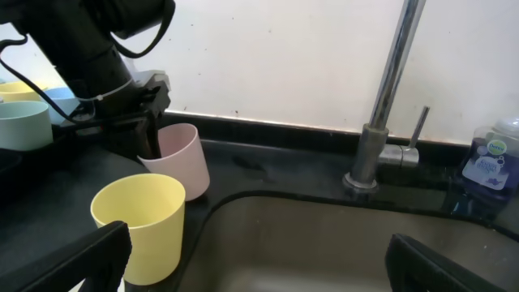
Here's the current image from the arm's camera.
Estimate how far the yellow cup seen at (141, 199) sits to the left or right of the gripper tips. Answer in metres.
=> Left: 0.126 m.
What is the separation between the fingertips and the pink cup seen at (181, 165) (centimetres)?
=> 21.8 cm.
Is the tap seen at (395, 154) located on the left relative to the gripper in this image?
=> No.
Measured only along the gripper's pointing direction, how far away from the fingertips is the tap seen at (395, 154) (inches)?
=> 10.9 in.
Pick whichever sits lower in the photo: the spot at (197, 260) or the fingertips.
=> The spot at (197, 260).
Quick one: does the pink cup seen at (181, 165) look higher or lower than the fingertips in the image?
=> Higher.
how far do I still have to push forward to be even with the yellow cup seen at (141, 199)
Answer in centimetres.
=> 11.7 cm.
